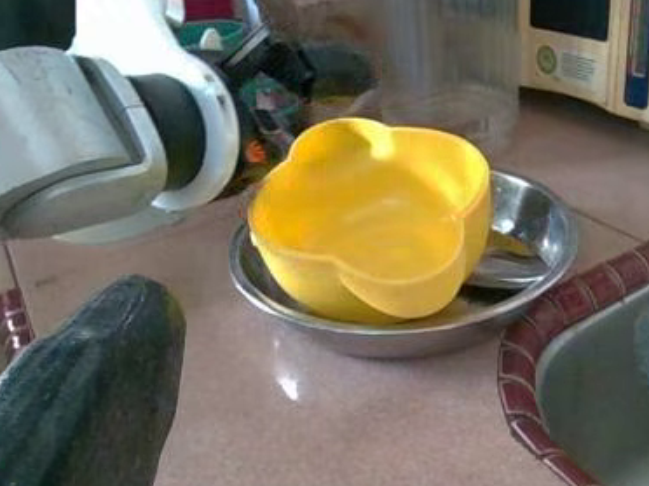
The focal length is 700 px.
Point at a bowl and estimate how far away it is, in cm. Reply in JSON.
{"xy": [372, 220], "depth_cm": 35.2}
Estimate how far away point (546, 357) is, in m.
0.314
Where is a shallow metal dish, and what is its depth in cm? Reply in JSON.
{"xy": [531, 213], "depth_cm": 35.6}
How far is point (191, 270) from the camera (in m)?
0.386
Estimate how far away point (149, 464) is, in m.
0.086
